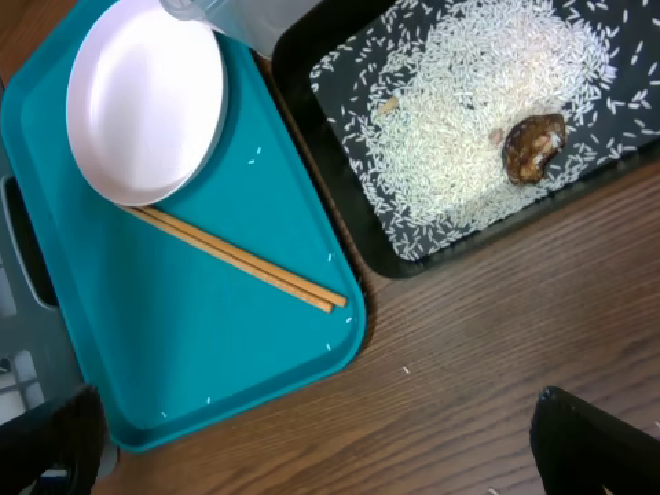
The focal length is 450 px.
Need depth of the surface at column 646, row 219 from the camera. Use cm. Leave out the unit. 25.7
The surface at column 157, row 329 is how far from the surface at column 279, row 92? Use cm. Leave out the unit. 23.9
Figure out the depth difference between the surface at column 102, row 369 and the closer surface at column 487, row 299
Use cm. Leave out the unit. 14.4
